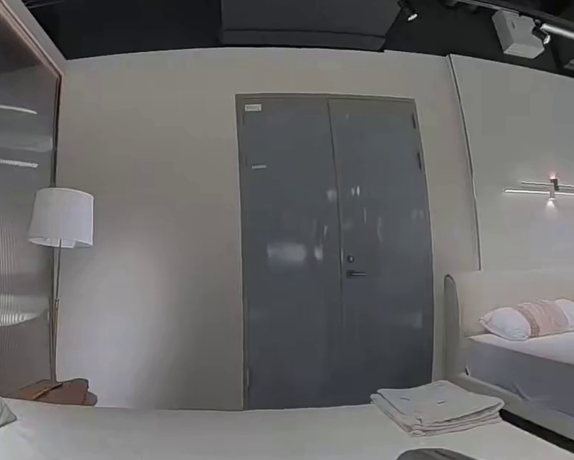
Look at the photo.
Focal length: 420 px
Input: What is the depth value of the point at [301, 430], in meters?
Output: 1.083 meters.
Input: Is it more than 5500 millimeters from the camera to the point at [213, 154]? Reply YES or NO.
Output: NO.
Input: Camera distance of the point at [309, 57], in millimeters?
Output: 3222 millimeters.
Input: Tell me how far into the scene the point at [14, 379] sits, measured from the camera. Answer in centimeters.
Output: 189.7 centimeters.
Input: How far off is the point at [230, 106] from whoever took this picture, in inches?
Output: 120.6 inches.
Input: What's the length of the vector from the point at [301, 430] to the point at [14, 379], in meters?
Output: 1.801 meters.
